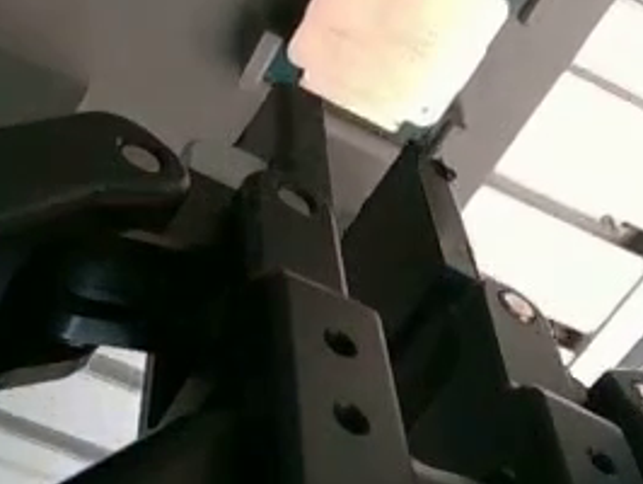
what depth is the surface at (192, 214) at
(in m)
0.113 meters
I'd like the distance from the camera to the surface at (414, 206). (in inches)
5.7 inches
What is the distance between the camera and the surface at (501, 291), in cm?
12.6 centimeters
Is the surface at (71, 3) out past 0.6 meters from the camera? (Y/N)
N
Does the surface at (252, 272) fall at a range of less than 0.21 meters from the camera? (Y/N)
Y
